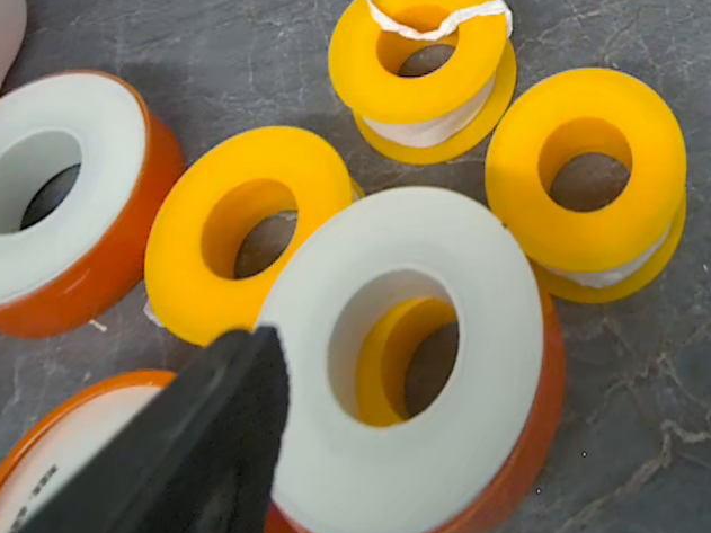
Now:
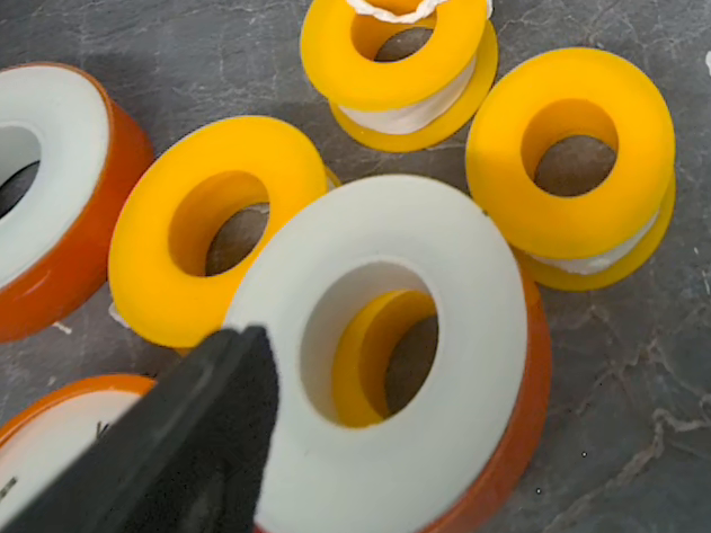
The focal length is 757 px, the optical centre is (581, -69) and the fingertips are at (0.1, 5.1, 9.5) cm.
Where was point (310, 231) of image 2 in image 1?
[337, 238]
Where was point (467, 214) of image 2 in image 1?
[486, 226]
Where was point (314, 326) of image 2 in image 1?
[341, 329]
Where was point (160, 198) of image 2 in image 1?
[193, 203]
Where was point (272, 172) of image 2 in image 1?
[300, 181]
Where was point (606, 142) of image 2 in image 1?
[620, 160]
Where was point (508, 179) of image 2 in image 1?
[526, 194]
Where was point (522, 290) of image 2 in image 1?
[538, 300]
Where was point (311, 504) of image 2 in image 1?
[335, 497]
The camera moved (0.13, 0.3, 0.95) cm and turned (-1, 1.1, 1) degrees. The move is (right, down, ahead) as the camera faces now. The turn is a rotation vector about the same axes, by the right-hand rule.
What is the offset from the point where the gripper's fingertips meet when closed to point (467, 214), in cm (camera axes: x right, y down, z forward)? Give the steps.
In image 1: (486, 226)
Lens distortion: small, but non-square pixels can throw off triangulation
Depth by eye ≈ 17.6 cm
Right of the camera ≈ -2.7 cm
Down from the camera ≈ 6.1 cm
Offset = (right, down, depth) − fingertips = (-2.7, 6.1, 17.6) − (0.1, 5.1, 9.5) = (-2.8, 1.0, 8.1) cm
Between the fingers? no
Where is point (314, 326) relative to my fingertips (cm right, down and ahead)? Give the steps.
In image 1: (341, 329)
Lens distortion: small
With the camera's turn undone = (341, 329) rotated by (1, -1.1, -1) degrees = (334, 319)
Parallax in x = 334 − 314 = 20 px
Pixels from centre = 334 − 581 = -247 px
Depth = (focal length × move right − pixels from centre × move ahead) / parallax = (757 × 0.13 − (-247) × 0.95) / 20 = (98.41 − (-234.65)) / 20 = 333.06 / 20 = 16.7 cm
Right of the camera ≈ -5.8 cm
Down from the camera ≈ 8.1 cm
Offset = (right, down, depth) − fingertips = (-5.8, 8.1, 16.7) − (0.1, 5.1, 9.5) = (-5.9, 3.0, 7.2) cm
Between the fingers? no
